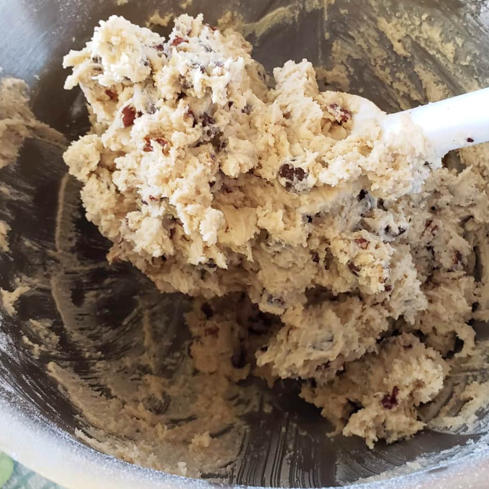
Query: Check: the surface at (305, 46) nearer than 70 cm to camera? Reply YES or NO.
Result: YES
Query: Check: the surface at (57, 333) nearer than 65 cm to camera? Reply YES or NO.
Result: YES
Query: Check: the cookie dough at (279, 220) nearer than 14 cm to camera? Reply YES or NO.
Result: NO
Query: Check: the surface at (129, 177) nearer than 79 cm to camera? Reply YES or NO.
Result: YES
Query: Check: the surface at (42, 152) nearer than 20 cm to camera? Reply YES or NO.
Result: NO
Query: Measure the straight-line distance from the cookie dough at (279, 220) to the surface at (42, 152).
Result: 103 mm
